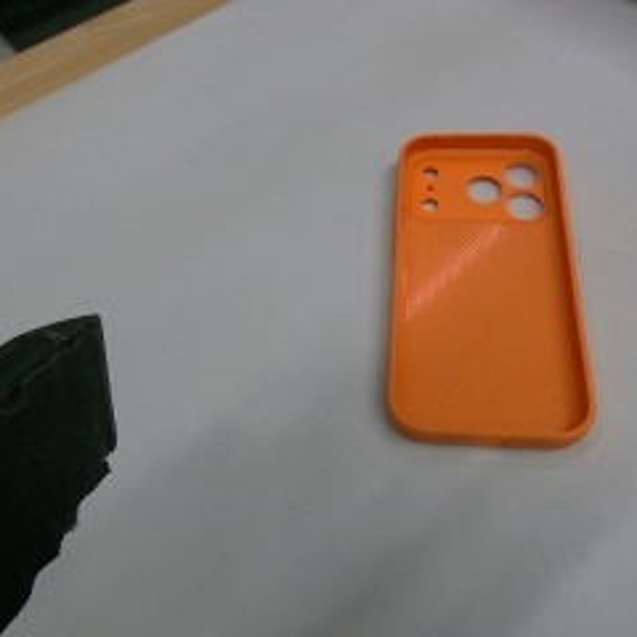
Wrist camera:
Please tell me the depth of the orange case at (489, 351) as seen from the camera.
231 mm or so.
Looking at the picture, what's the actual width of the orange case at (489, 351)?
Close to 77 mm.
